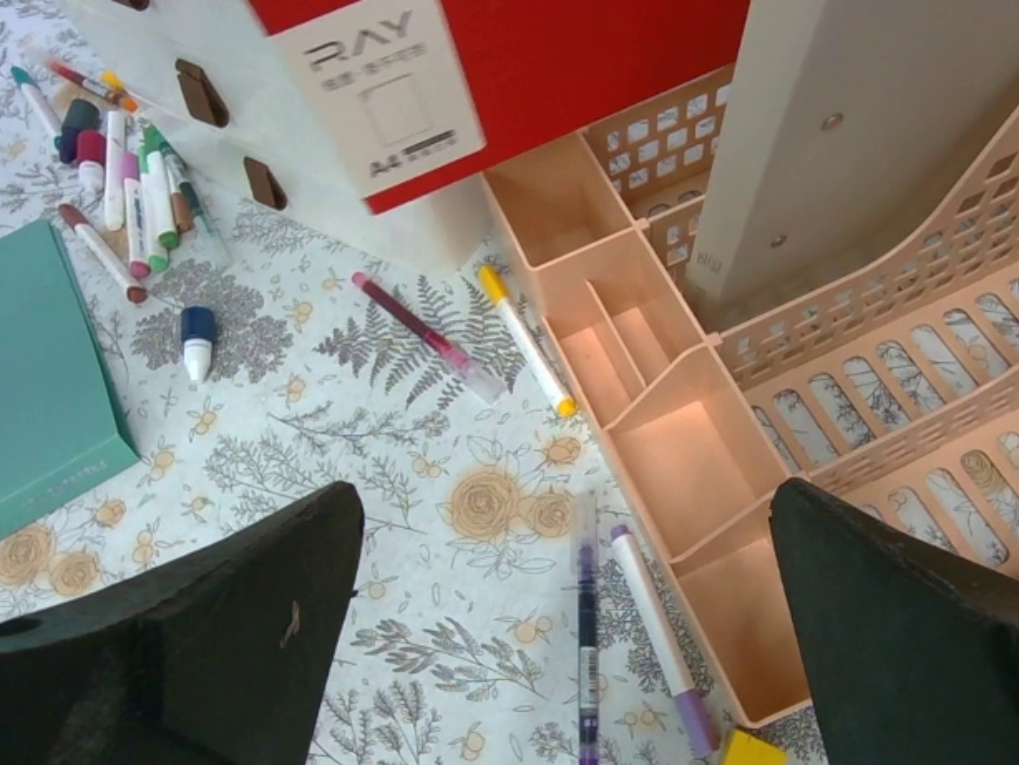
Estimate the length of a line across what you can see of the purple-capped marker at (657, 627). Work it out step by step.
Real size ≈ 12.2 cm
Endpoints: (616, 526), (709, 752)
Size in the image = √((709 - 616)² + (752 - 526)²) = 244 px
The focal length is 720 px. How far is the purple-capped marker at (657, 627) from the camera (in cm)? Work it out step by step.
Depth = focal length × real size / size in the image = 720 × 12.2 / 244 = 36.0 cm
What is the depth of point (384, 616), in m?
0.400
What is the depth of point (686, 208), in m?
0.389
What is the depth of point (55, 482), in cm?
44.2
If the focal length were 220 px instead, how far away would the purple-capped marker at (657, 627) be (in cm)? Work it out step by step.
Depth = focal length × real size / size in the image = 220 × 12.2 / 244 = 11.0 cm
